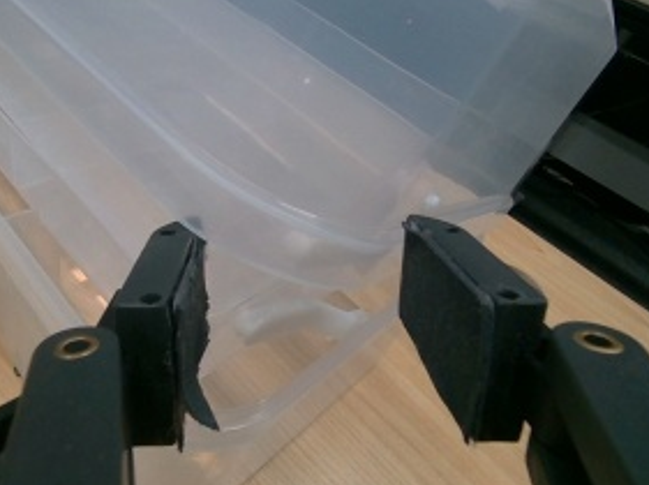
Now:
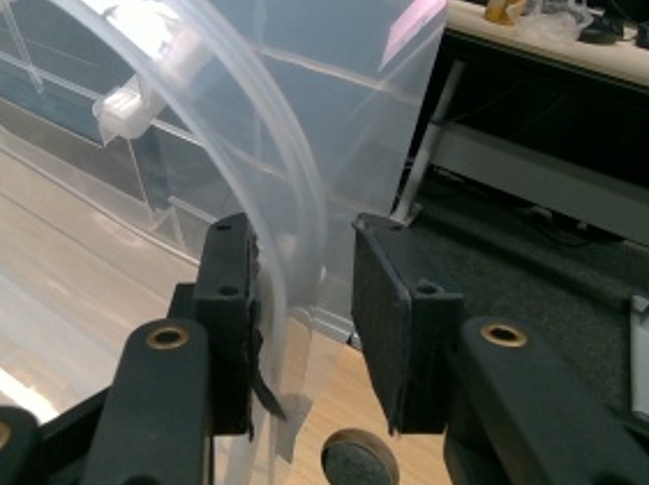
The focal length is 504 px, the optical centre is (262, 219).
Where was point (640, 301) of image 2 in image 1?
out of view
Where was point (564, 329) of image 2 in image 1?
out of view
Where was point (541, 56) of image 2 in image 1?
out of view
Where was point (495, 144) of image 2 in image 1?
[625, 145]
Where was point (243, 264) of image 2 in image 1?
on the gripper
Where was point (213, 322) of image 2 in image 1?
on the gripper
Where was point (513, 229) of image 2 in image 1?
[617, 243]
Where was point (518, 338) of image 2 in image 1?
on the gripper
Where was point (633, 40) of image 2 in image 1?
out of view
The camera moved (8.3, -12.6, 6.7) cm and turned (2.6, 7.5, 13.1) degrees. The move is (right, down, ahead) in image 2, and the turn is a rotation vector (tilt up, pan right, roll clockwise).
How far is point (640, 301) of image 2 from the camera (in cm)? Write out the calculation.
Same point in image 1: out of view, so can't triangulate
Estimated depth ≈ 148.0 cm
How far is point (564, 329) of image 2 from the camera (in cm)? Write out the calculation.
Same point in image 1: out of view, so can't triangulate
Estimated depth ≈ 138.8 cm
